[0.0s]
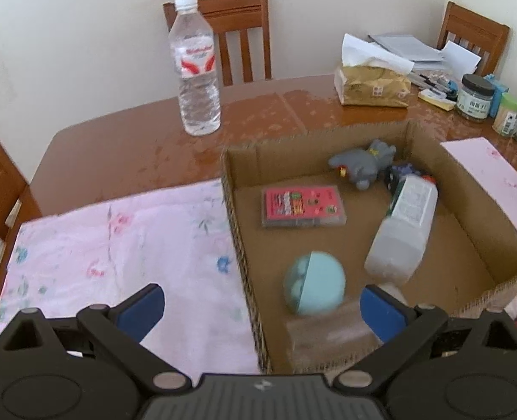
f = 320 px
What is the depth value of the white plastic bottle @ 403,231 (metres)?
0.226

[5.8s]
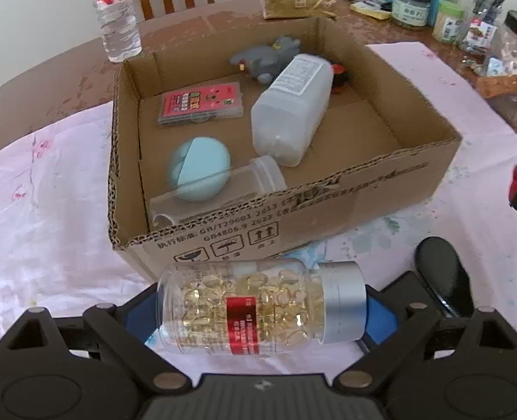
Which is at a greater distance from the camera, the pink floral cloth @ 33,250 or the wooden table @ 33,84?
wooden table

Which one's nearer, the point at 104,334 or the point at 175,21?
point at 104,334

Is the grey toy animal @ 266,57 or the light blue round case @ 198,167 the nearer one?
light blue round case

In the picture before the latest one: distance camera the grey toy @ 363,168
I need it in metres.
0.326

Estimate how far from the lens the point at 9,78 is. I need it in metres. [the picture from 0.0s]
0.913

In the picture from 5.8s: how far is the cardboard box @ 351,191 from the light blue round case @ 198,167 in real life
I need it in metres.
0.116

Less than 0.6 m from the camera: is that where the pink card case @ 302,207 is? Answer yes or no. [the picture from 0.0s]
yes

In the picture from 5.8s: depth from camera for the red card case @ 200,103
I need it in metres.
0.309

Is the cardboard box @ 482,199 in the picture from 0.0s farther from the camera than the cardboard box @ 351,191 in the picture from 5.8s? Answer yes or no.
yes

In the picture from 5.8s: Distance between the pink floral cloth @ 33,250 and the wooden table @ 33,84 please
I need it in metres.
0.396

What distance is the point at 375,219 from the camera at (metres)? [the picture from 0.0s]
0.323

